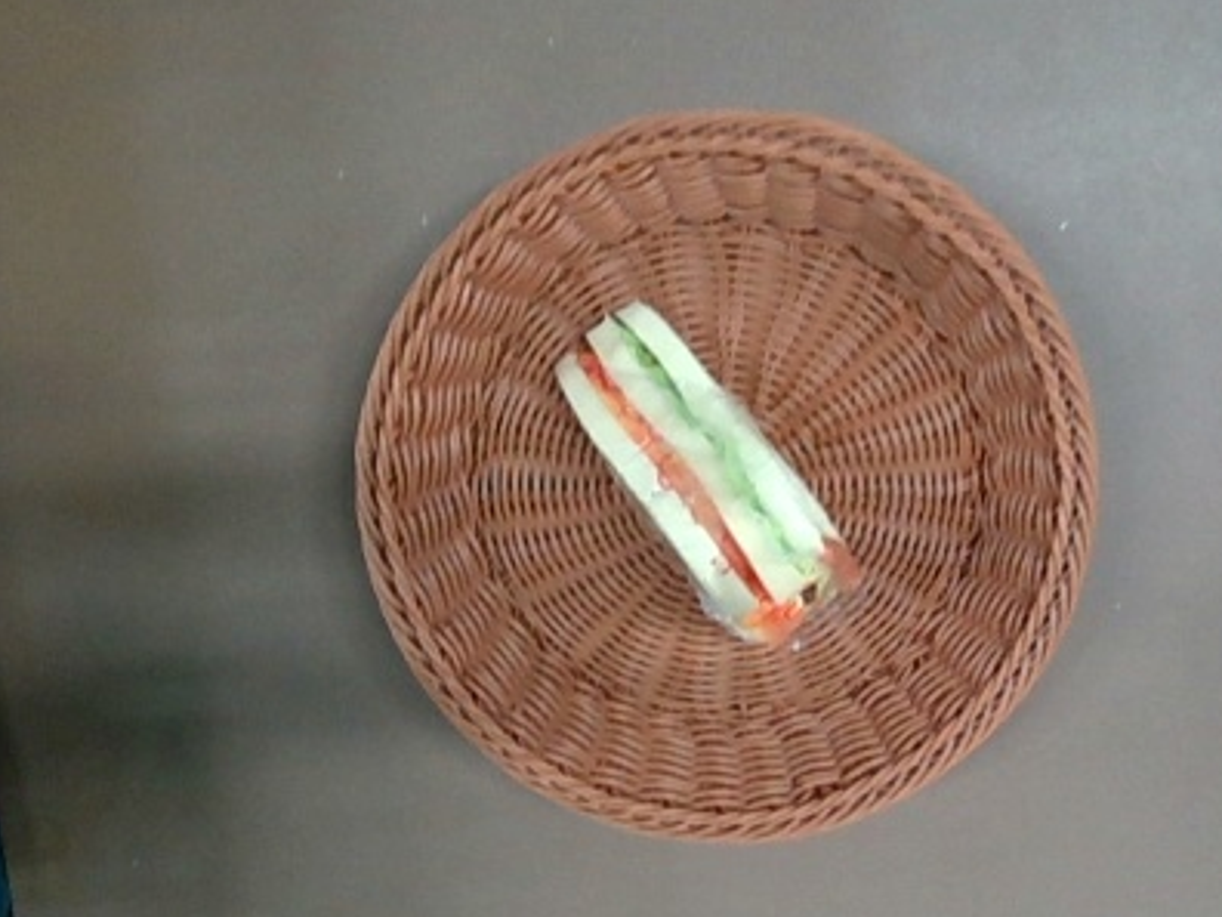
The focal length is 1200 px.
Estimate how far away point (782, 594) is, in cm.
41.5
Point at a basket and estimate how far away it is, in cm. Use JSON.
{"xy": [881, 322], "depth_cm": 49.8}
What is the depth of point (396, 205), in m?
0.502
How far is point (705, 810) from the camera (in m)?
0.517
